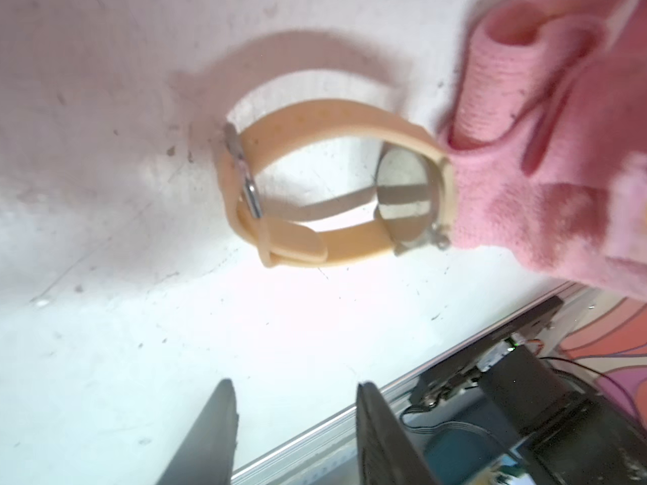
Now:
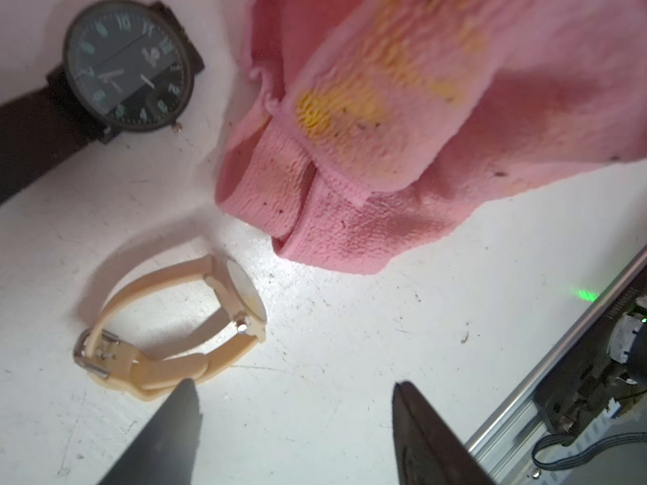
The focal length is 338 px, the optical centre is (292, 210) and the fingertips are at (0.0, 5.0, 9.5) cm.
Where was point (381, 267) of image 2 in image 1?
[479, 245]
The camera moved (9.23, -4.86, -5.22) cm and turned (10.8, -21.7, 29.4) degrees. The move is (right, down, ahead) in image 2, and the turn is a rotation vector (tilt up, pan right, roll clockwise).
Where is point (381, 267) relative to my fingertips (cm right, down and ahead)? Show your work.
Match in image 1: (479, 245)
Lens distortion: small
With the camera's turn undone = (479, 245) rotated by (-10.8, 21.7, -29.4) degrees = (711, 157)
Disparity in x = 711 - 381 = 330 px
Pixels from centre = 711 - 292 = 419 px
Depth = (focal length · move right - pixels from centre · move ahead) / disparity = (338 · 9.23 - 419 · (-5.22)) / 330 = (3119.74 - (-2187.18)) / 330 = 5306.92 / 330 = 16.1 cm
Right of the camera ≈ 4.2 cm
Down from the camera ≈ 2.5 cm
From the fingertips = (right, down, depth) - fingertips = (4.2, 2.5, 16.1) - (0.0, 5.0, 9.5) = (4.2, -2.5, 6.6) cm
Between the fingers? no
